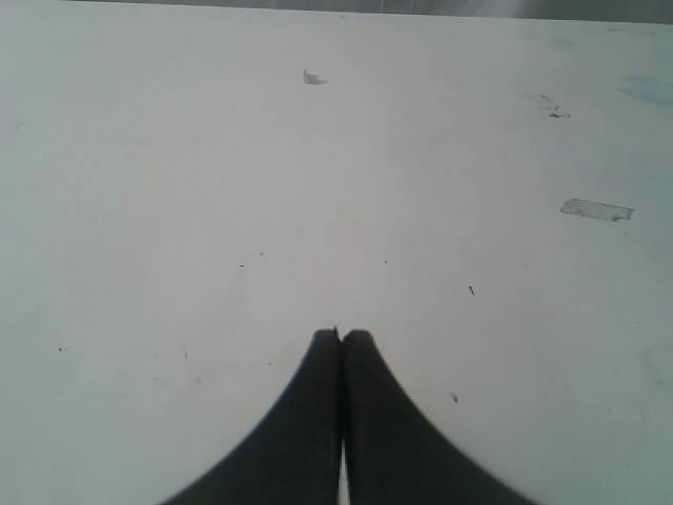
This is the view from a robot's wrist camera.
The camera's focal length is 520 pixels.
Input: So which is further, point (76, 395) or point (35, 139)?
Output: Probably point (35, 139).
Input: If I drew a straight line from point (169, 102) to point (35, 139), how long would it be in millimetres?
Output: Roughly 119 mm.
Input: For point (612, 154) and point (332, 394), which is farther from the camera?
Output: It's point (612, 154).
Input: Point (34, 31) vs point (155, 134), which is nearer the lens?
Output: It's point (155, 134).
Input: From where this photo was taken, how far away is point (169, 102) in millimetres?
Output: Depth: 496 mm.
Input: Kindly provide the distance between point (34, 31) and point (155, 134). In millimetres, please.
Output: 285 mm
